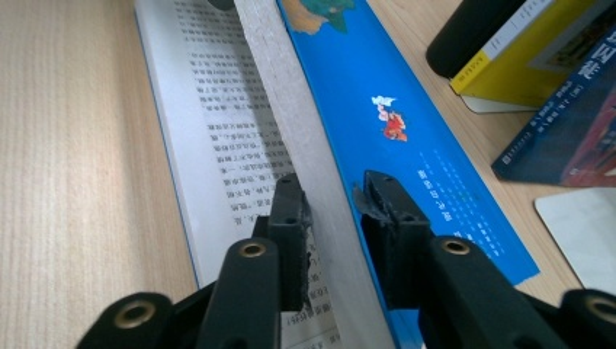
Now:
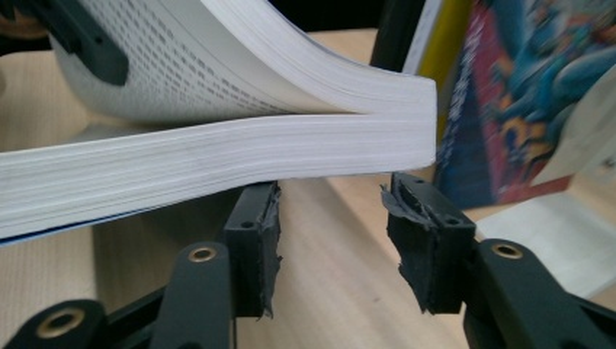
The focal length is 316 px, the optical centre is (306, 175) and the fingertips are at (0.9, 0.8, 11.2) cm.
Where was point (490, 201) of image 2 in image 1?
[557, 180]
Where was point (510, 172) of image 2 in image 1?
[592, 155]
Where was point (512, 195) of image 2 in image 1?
[578, 179]
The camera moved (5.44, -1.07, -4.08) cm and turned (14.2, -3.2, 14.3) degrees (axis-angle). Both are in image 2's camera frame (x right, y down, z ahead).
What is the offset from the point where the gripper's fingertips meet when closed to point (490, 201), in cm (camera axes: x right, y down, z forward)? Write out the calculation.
In image 1: (557, 180)
Lens distortion: small
Without the rotation = (557, 180) rotated by (-14.2, 3.2, -14.3) degrees = (593, 192)
Shift in x = 593 - 490 = 103 px
Pixels from centre = 593 - 306 = 287 px
Depth = (focal length · move right - pixels from centre · move ahead) / shift = (316 · 5.44 - 287 · (-4.08)) / 103 = (1719.04 - (-1170.96)) / 103 = 2890 / 103 = 28.1 cm
Right of the camera = (x - centre x) · depth / focal length = (490 - 306) · 28.1 / 316 = 16.4 cm
Down from the camera = (y - centre y) · depth / focal length = (201 - 175) · 28.1 / 316 = 2.3 cm
Offset = (right, down, depth) - fingertips = (16.4, 2.3, 28.1) - (0.9, 0.8, 11.2) = (15.5, 1.5, 16.9) cm
Is that point where the fingertips would close? no
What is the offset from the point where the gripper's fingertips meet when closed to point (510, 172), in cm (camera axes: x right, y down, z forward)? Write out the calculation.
In image 1: (592, 155)
Lens distortion: small
Without the rotation = (592, 155) rotated by (-14.2, 3.2, -14.3) degrees = (617, 158)
Shift in x = 617 - 510 = 107 px
Pixels from centre = 617 - 306 = 311 px
Depth = (focal length · move right - pixels from centre · move ahead) / shift = (316 · 5.44 - 311 · (-4.08)) / 107 = (1719.04 - (-1268.88)) / 107 = 2987.92 / 107 = 27.9 cm
Right of the camera ≈ 18.2 cm
Down from the camera ≈ -0.3 cm
Offset = (right, down, depth) - fingertips = (18.2, -0.3, 27.9) - (0.9, 0.8, 11.2) = (17.3, -1.1, 16.7) cm
Is that point where the fingertips would close? no
